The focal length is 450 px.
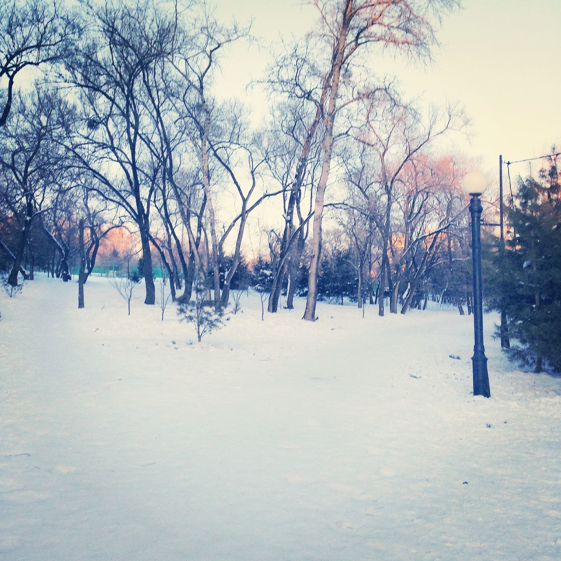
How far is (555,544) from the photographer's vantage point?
3041 millimetres

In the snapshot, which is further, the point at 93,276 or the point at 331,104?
the point at 93,276

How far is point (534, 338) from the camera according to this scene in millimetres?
9219

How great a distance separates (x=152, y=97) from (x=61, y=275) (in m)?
34.0

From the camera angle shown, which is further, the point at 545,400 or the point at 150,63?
the point at 150,63

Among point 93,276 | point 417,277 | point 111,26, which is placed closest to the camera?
point 111,26

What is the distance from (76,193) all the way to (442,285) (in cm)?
3573

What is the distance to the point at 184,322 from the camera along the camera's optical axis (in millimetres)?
16500

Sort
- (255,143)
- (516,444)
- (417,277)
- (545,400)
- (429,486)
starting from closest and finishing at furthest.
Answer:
(429,486), (516,444), (545,400), (255,143), (417,277)

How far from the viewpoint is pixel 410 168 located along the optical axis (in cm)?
2648

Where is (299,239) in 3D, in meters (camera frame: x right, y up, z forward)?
(1.12, 2.48, 26.78)

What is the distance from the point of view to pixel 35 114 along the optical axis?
19.9 metres

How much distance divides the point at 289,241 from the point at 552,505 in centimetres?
1996

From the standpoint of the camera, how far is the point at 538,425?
6195 millimetres

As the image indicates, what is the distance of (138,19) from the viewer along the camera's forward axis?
17609 mm

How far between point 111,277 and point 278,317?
176ft

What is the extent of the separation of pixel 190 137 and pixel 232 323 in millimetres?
8215

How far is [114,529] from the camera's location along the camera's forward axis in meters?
3.08

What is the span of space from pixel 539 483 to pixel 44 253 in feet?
160

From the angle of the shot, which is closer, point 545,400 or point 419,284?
point 545,400

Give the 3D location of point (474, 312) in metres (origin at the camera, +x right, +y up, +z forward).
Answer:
(3.45, -0.56, 7.94)

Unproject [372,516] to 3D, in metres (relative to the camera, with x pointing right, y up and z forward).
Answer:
(0.71, -1.82, 3.44)

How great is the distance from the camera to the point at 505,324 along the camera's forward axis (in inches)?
395
